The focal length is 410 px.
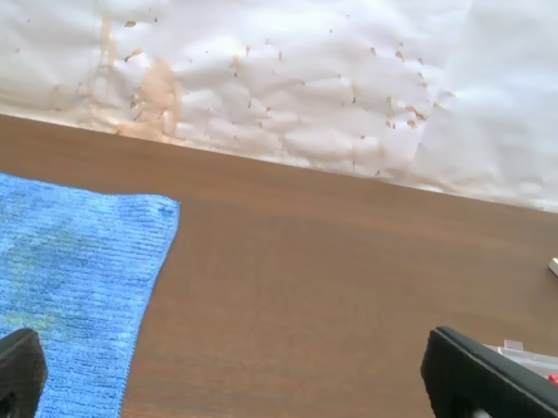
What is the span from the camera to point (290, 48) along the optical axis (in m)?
0.56

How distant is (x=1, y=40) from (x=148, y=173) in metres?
0.30

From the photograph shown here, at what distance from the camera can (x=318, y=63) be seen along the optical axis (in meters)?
0.57

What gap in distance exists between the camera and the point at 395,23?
0.56m

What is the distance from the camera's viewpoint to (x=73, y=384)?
24.6 cm

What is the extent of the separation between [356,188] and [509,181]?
25.4 cm

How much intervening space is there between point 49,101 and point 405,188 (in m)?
0.55

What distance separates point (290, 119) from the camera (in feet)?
1.98

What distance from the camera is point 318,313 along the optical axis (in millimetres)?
366

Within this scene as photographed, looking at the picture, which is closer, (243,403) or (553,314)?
(243,403)

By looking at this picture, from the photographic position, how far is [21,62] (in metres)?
0.54

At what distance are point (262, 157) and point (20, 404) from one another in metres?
0.56

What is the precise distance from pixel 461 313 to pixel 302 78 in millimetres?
356

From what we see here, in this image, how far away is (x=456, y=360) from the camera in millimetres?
85

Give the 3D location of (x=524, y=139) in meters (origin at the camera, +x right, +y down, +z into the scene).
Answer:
(0.358, -0.102, 0.650)

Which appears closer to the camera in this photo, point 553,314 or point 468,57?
point 553,314

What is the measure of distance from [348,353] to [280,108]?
373 mm

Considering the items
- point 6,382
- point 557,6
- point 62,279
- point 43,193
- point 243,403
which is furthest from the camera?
point 557,6

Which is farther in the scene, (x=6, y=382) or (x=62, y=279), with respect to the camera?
(x=62, y=279)

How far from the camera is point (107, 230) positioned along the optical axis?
15.14 inches

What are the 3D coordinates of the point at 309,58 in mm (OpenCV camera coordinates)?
(41, -207, 567)

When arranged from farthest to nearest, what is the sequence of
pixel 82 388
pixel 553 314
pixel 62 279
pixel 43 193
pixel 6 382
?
pixel 553 314
pixel 43 193
pixel 62 279
pixel 82 388
pixel 6 382

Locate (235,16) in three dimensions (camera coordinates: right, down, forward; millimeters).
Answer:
(-58, -257, 536)
